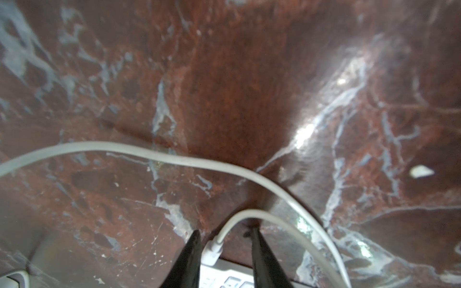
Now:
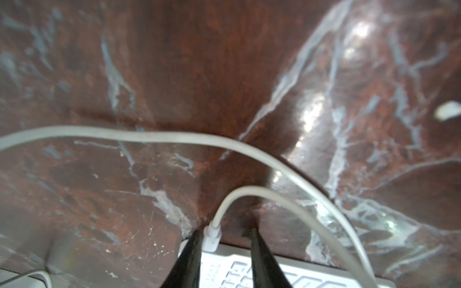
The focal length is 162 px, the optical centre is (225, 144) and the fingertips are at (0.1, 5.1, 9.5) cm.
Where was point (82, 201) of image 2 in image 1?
[94, 205]
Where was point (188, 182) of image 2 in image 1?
[203, 200]
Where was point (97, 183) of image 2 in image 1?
[115, 190]
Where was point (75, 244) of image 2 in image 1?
[71, 246]
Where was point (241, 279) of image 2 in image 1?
out of view
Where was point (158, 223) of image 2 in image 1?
[164, 234]
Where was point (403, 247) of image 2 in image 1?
[379, 275]
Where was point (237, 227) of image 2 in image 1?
[238, 245]
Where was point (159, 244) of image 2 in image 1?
[158, 254]
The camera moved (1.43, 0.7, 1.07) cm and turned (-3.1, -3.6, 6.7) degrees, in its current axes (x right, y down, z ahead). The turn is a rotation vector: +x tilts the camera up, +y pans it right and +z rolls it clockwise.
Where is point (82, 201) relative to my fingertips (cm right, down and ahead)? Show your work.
In image 1: (94, 205)
Lens distortion: small
Without the rotation = (94, 205) rotated by (3.1, 3.6, -6.7) degrees = (119, 206)
Disparity in x = 119 - 82 = 37 px
Pixels from centre = 119 - 225 = -106 px
Depth = (focal length * move right - pixels from centre * move ahead) / disparity = (162 * 1.43 - (-106) * 1.07) / 37 = (231.66 - (-113.42)) / 37 = 345.08 / 37 = 9.3 cm
Right of the camera ≈ -8.2 cm
Down from the camera ≈ 3.0 cm
Offset = (right, down, depth) - fingertips = (-8.2, 3.0, 9.3) - (0.1, 5.1, 9.5) = (-8.3, -2.1, -0.2) cm
Between the fingers? no
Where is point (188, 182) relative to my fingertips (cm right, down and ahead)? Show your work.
In image 1: (203, 200)
Lens distortion: small
Without the rotation = (203, 200) rotated by (3.1, 3.6, -6.7) degrees = (220, 192)
Disparity in x = 220 - 188 = 32 px
Pixels from centre = 220 - 225 = -5 px
Depth = (focal length * move right - pixels from centre * move ahead) / disparity = (162 * 1.43 - (-5) * 1.07) / 32 = (231.66 - (-5.35)) / 32 = 237.01 / 32 = 7.4 cm
Right of the camera = (x - centre x) * depth / focal length = (188 - 225) * 7.4 / 162 = -1.7 cm
Down from the camera = (y - centre y) * depth / focal length = (182 - 144) * 7.4 / 162 = 1.7 cm
Offset = (right, down, depth) - fingertips = (-1.7, 1.7, 7.4) - (0.1, 5.1, 9.5) = (-1.8, -3.4, -2.1) cm
Between the fingers? no
